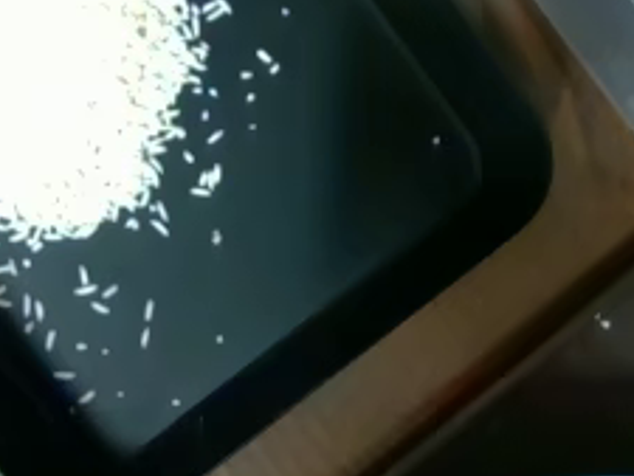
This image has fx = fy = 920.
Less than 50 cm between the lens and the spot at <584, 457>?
yes

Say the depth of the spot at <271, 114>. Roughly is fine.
roughly 30 cm

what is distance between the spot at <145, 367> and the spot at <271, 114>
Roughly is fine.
roughly 9 cm

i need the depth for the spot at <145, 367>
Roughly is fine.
roughly 30 cm

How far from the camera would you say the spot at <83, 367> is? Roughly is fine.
roughly 29 cm

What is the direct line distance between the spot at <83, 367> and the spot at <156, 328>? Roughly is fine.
roughly 3 cm

